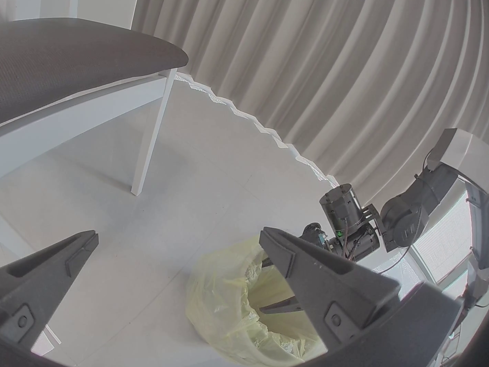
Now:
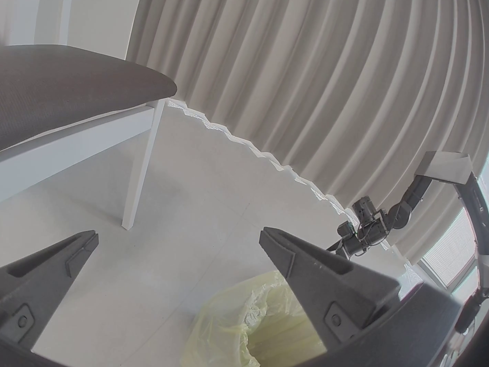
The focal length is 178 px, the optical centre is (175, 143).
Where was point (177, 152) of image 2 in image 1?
[183, 124]
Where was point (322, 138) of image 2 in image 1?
[326, 118]
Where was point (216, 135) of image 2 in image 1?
[222, 108]
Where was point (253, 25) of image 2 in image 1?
[262, 0]
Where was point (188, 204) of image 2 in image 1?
[193, 174]
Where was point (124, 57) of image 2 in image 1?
[129, 29]
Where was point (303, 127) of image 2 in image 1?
[308, 106]
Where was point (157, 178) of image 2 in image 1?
[164, 148]
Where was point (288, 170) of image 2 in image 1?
[290, 149]
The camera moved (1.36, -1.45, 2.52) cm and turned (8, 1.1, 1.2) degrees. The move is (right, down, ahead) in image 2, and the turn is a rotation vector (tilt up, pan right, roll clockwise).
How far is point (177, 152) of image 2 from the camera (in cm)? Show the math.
Same point in image 1: (183, 124)
Lens distortion: small
With the camera's turn undone = (183, 124) rotated by (-8, -1.1, -1.2) degrees = (179, 149)
Shift in y = 149 - 152 = -3 px, too small to triangulate
Depth: about 97.2 cm
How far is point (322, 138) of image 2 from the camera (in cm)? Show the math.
Same point in image 1: (326, 118)
Lens distortion: too large to triangulate
Depth: about 96.3 cm
